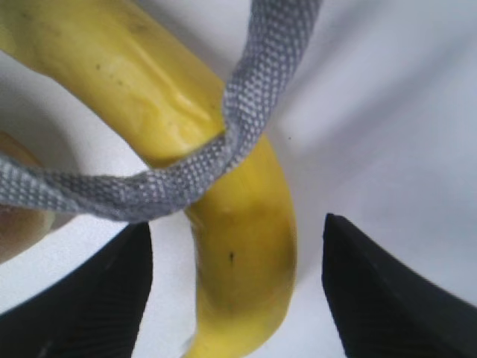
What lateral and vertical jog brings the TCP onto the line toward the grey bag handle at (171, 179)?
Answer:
Left: 1.9 cm and up: 2.6 cm
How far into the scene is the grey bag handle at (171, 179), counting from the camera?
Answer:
10.5 cm
